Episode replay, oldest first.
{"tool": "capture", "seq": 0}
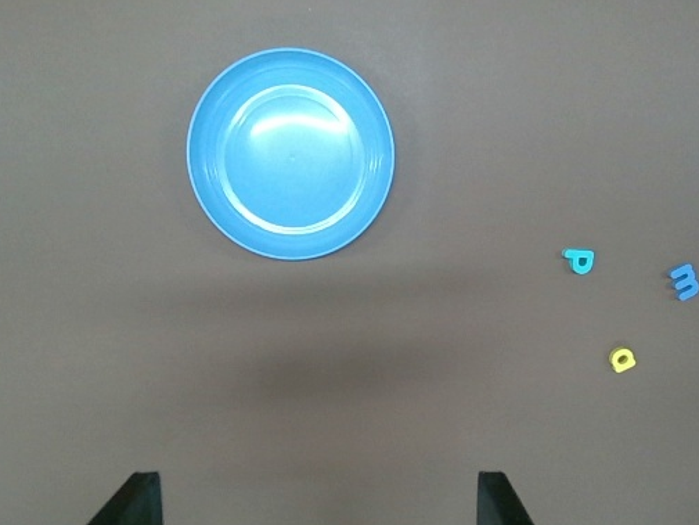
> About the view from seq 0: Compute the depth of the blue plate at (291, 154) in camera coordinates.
About 53.5 centimeters.
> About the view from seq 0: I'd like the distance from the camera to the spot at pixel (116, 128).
Roughly 52.8 centimeters.
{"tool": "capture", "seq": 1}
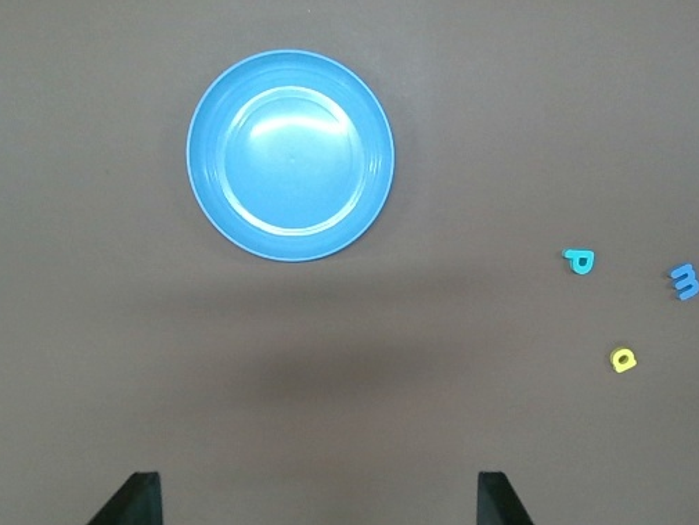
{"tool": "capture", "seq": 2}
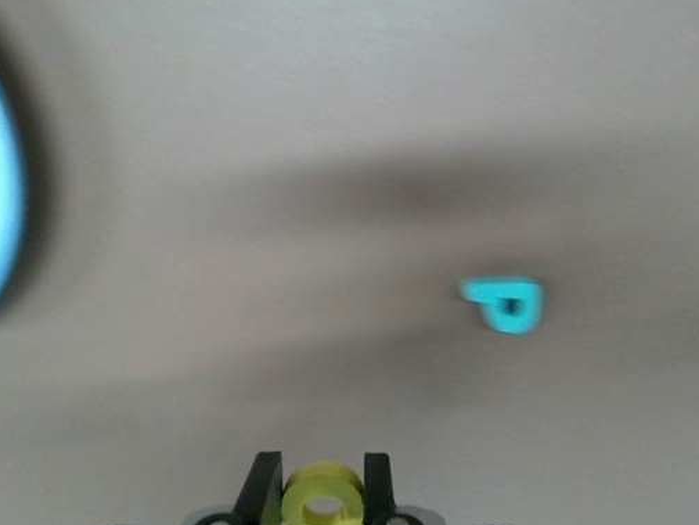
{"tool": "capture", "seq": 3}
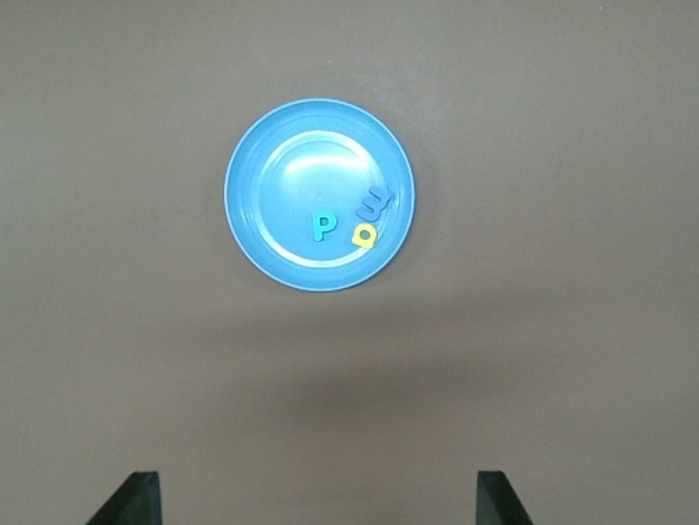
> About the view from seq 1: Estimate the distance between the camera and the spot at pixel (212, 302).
I'd say 56.0 centimeters.
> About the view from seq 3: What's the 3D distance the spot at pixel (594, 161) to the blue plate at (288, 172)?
I'd say 32.4 centimeters.
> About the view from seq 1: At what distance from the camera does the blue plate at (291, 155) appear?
I'd estimate 53.5 centimeters.
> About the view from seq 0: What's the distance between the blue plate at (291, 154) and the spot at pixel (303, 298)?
Estimated: 14.7 centimeters.
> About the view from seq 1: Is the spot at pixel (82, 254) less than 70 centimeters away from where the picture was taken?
yes
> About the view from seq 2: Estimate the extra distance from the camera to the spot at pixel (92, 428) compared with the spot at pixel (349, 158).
by 5.3 centimeters
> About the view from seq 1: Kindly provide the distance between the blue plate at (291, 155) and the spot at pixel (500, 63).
22.5 centimeters
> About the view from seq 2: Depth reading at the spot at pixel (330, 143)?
The depth is 23.5 centimeters.
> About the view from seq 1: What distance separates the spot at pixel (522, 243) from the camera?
Looks like 56.1 centimeters.
